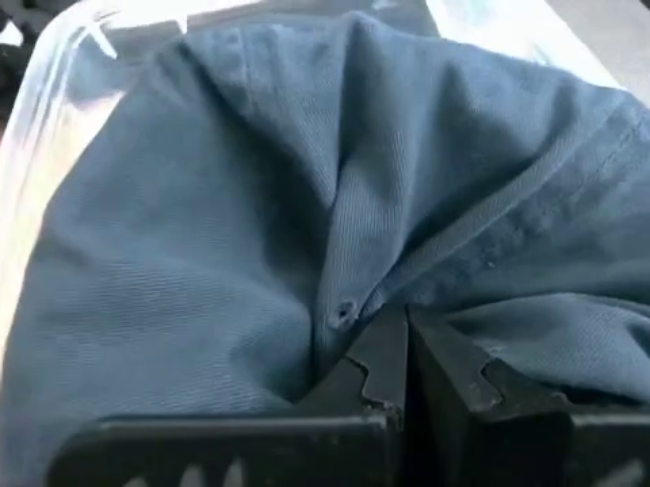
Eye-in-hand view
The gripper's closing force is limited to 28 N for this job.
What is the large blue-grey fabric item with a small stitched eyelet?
It looks like a cloth cap.

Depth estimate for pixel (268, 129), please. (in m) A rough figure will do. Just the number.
0.13

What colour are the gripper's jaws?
The gripper's jaws are black.

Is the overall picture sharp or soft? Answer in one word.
Soft

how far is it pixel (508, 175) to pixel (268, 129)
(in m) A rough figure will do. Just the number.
0.07

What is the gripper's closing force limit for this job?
The closing force limit is 28 N.

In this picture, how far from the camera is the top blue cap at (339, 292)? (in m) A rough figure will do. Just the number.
0.12

